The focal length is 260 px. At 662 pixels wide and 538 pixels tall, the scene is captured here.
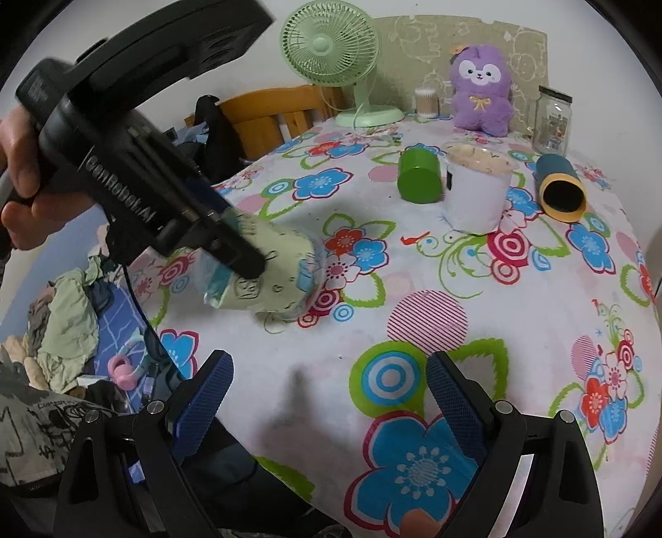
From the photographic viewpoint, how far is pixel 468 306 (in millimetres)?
171

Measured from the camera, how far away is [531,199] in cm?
23.3

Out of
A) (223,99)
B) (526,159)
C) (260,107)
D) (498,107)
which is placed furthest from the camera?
(223,99)

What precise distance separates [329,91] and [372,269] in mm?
636

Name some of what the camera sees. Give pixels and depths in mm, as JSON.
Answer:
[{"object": "table", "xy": [413, 351], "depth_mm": 161}]

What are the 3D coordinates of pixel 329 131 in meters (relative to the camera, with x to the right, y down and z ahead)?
(0.002, -0.342, 0.503)

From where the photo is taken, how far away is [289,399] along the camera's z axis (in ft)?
0.515

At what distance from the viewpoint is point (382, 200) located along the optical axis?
0.914 feet

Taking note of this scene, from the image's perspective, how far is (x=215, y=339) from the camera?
202 millimetres

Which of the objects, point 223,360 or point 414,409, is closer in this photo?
point 223,360

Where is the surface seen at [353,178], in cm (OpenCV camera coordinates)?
(3.4, -14.3, 32.6)

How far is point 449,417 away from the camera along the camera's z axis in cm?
8.4

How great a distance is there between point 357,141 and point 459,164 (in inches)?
11.96

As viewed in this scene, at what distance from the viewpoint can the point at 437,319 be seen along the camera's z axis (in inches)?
6.75

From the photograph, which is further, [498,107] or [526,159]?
[498,107]

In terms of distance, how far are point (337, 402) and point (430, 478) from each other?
0.255 ft

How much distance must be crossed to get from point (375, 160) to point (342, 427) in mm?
358

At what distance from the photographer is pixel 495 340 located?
148 mm
